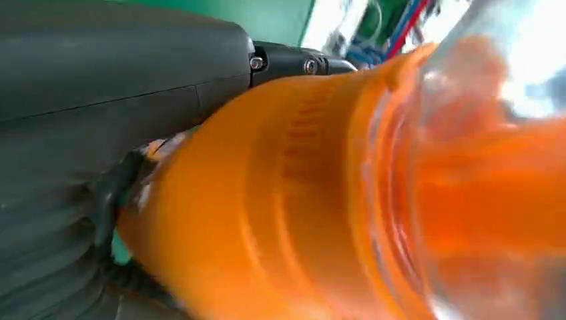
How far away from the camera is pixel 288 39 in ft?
2.568

